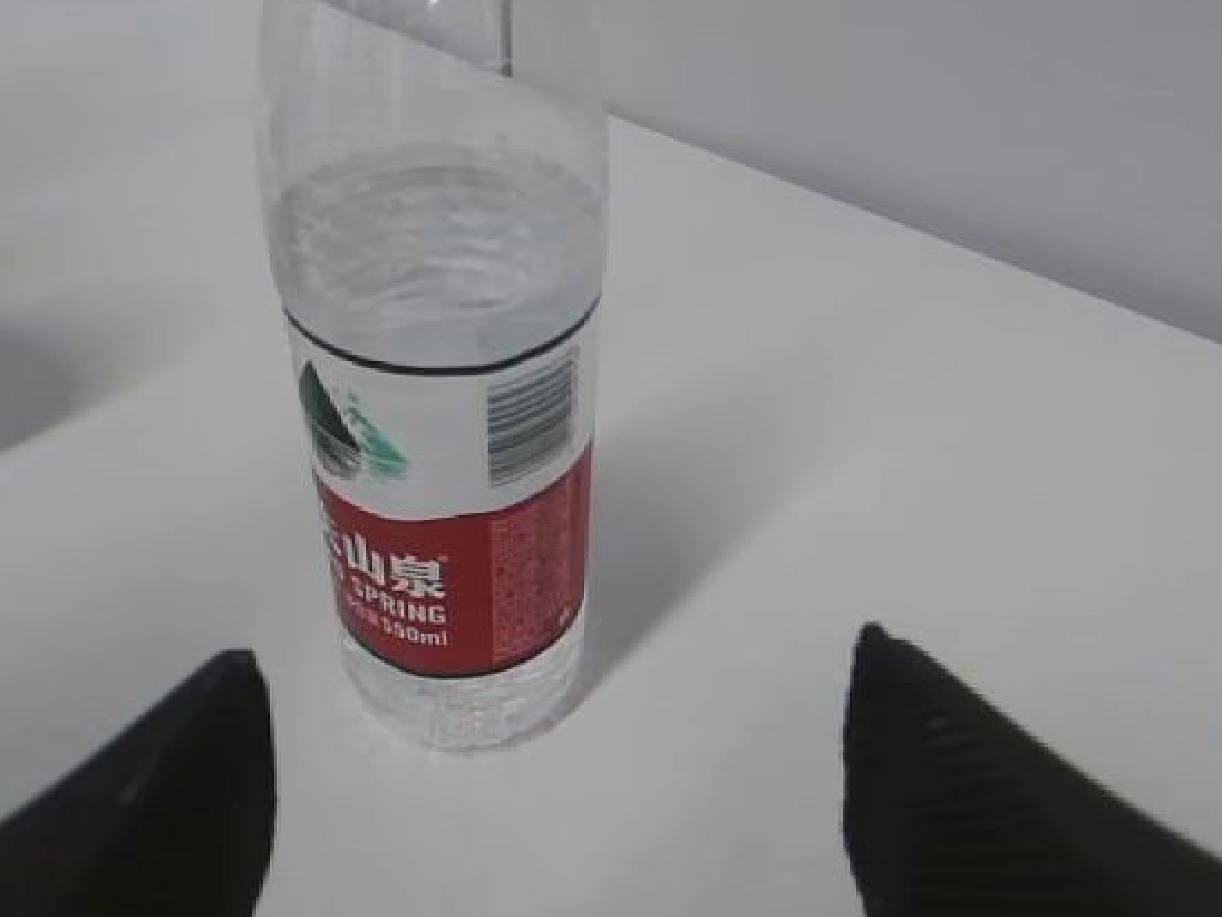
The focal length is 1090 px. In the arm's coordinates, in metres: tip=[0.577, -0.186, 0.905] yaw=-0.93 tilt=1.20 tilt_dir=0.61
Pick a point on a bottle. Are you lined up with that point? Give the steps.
Bottle: at (435, 119)
Where the gripper would land if it went straight down: below the picture
Error right in the picture ≈ -0.020 m
Error up in the picture ≈ 0.091 m
Picture right, in the arm's axes = (cos(yaw), sin(yaw)) = (cos(-0.93), sin(-0.93)) = (0.598, -0.802)
Picture up, in the arm's axes = (-sin(yaw), cos(yaw)) = (0.802, 0.598)
Move = error right × picture right + error up × picture up = -0.020 × (0.598, -0.802) + 0.091 × (0.802, 0.598) = (0.061, 0.070) m
Target = tip + move = (0.577, -0.186) + (0.061, 0.070) = (0.638, -0.116) m
Length of the move = √(0.061² + 0.070²) = 0.093 m
Lined up (within 0.02 m)? 0.093 ≥ 0.02, so no
